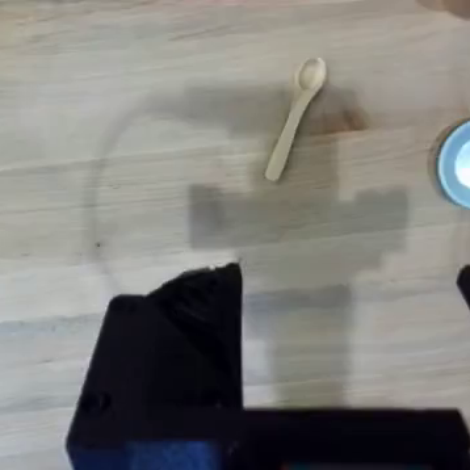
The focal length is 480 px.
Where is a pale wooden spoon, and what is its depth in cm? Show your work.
Pixel: (309, 79)
Endpoints: (265, 174), (319, 58)
Size in pixels = √((319 - 265)² + (174 - 58)²) = 128 px
Actual size ≈ 10.7 cm
Distance = focal length × actual size / size in pixels = 480 × 10.7 / 128 = 40.1 cm
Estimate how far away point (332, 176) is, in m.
0.424
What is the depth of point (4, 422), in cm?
46.8
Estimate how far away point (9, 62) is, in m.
0.404
